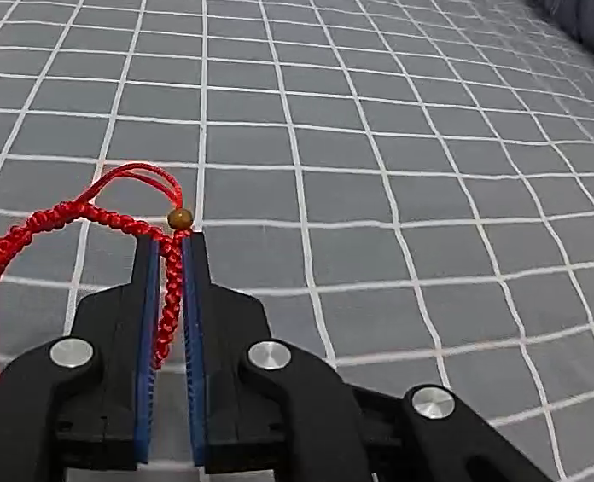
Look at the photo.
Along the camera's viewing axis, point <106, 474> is 15.2cm out.
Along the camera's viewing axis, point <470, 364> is 21.8cm out.
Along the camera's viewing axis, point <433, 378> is 21.0cm out.
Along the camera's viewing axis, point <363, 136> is 30.5cm out.
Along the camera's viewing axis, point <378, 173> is 28.5cm out.
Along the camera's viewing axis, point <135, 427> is 7.1cm out.
